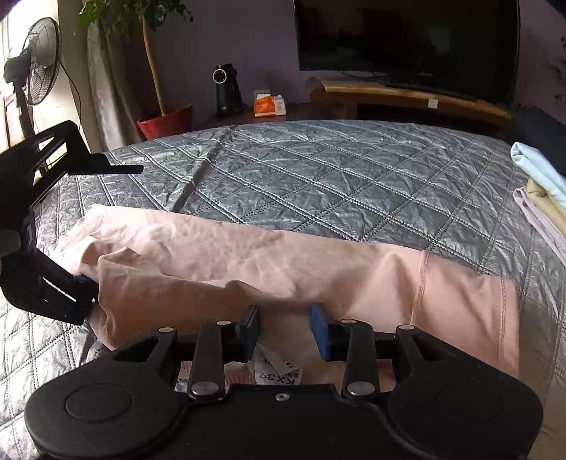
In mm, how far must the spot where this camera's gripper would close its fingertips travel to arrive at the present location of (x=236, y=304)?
31

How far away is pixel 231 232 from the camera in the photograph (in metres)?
0.189

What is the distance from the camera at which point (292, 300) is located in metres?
0.140

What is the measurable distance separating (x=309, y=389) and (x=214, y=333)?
0.047m

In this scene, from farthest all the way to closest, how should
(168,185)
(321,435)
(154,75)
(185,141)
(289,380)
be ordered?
(154,75) → (185,141) → (168,185) → (289,380) → (321,435)

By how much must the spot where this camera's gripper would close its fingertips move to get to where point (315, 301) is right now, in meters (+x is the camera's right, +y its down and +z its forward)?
(0.018, -0.001, 0.010)

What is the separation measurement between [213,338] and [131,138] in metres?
1.150

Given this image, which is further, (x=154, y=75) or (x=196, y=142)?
(x=154, y=75)

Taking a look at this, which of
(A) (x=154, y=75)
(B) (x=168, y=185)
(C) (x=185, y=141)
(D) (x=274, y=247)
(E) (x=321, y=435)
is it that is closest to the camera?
(E) (x=321, y=435)

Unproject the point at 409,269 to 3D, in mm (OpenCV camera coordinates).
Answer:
(87, 18, 145)

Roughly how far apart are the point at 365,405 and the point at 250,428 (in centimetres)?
3.0

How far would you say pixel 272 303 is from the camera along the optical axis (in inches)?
5.50

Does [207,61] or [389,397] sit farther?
[207,61]

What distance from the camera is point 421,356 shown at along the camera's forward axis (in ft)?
0.212

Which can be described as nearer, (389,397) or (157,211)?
(389,397)

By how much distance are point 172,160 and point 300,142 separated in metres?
0.198

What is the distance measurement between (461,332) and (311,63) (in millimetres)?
1021

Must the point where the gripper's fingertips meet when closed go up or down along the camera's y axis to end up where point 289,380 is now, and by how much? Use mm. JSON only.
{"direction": "down", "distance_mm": 36}

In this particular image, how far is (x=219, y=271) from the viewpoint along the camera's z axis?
164 millimetres

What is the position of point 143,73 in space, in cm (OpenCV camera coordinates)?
(-72.2, -87.3, 80.9)

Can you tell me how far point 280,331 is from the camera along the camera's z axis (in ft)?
0.428

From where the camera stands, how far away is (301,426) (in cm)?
4.3

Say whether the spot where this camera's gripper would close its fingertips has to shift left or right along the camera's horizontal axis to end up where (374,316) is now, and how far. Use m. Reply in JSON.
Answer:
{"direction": "right", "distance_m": 0.054}

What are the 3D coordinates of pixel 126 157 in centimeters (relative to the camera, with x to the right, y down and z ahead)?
(-31.8, -17.2, 37.4)

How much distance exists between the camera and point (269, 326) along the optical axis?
0.435ft

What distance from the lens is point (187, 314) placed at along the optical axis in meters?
0.128

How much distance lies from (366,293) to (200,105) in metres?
1.256
